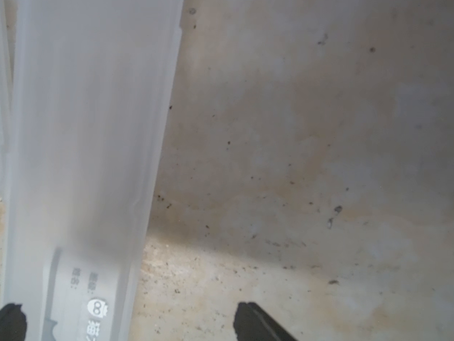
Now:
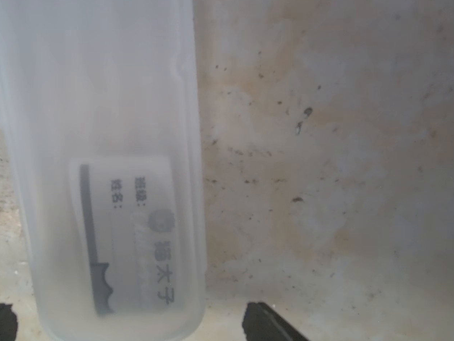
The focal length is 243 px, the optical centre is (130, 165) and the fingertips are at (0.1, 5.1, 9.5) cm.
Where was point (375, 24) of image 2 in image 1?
[397, 134]
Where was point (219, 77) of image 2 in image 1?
[254, 185]
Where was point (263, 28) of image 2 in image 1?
[291, 145]
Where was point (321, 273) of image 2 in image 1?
out of view
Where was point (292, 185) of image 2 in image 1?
[327, 270]
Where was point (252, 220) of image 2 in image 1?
[292, 299]
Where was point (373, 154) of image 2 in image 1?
[405, 242]
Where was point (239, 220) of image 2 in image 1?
[280, 299]
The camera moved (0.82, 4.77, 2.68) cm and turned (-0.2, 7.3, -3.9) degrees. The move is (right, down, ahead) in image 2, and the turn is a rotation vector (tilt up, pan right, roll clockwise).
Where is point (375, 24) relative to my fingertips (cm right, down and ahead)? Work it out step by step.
Match in image 1: (397, 134)
Lens distortion: small
Corrected for the turn = (397, 134) rotated by (0.2, -7.3, 3.9) degrees = (338, 152)
Disparity in y = 152 - 24 = 128 px
Pixels from centre = 152 - 165 = -13 px
Depth = (focal length × move down - pixels from centre × move ahead) / disparity = (243 × 4.77 - (-13) × 2.68) / 128 = (1159.11 - (-34.84)) / 128 = 1193.95 / 128 = 9.3 cm
Right of the camera ≈ 9.3 cm
Down from the camera ≈ -5.1 cm
From the fingertips = (right, down, depth) - fingertips = (9.3, -5.1, 9.3) - (0.1, 5.1, 9.5) = (9.2, -10.2, -0.2) cm
Would closing now pinch that exact spot? no
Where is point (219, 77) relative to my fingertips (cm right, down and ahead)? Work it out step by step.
Match in image 1: (254, 185)
Lens distortion: small
Corrected for the turn = (254, 185) rotated by (0.2, -7.3, 3.9) degrees = (216, 190)
Disparity in y = 190 - 77 = 113 px
Pixels from centre = 190 - 165 = 25 px
Depth = (focal length × move down - pixels from centre × move ahead) / disparity = (243 × 4.77 - 25 × 2.68) / 113 = (1159.11 - 67) / 113 = 1092.11 / 113 = 9.7 cm
Right of the camera ≈ 3.5 cm
Down from the camera ≈ -3.3 cm
From the fingertips = (right, down, depth) - fingertips = (3.5, -3.3, 9.7) - (0.1, 5.1, 9.5) = (3.4, -8.4, 0.2) cm
Would closing now pinch that exact spot? no
